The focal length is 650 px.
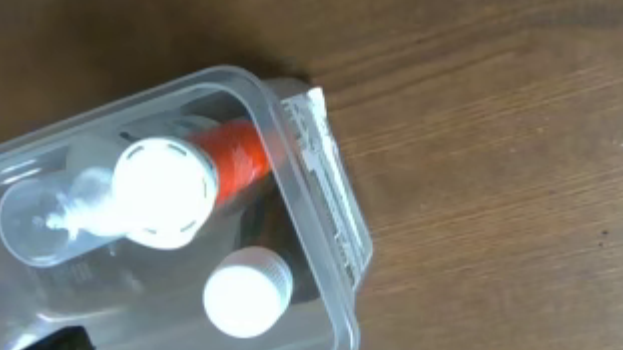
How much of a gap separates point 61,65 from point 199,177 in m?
0.21

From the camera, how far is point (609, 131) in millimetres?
306

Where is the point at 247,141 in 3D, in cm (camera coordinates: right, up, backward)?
(-2.5, 1.4, -26.7)

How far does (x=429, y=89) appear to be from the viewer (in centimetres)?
32.8

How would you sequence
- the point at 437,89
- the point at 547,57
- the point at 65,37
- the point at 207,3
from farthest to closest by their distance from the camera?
the point at 65,37
the point at 207,3
the point at 437,89
the point at 547,57

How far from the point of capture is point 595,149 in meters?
0.31

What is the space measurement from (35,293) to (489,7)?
31.8 cm

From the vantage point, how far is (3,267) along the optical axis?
43.0 cm

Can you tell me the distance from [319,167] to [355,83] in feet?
0.18

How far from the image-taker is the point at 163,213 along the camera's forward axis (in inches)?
8.77

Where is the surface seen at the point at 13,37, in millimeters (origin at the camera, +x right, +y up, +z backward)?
(-167, 79, -393)

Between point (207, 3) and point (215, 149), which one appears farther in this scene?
point (207, 3)

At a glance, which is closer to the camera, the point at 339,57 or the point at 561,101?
the point at 561,101

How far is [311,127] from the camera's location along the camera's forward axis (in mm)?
323

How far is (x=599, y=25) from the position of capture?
0.30 m

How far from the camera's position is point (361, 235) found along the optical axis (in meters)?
0.34

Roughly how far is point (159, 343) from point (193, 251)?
0.06m

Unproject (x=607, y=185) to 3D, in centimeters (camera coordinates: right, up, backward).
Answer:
(15.0, -0.6, -31.2)

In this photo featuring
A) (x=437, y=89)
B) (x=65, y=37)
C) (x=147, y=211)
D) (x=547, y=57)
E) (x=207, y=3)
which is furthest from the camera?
(x=65, y=37)

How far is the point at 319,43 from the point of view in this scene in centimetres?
34.0

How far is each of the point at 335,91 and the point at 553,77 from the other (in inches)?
4.45
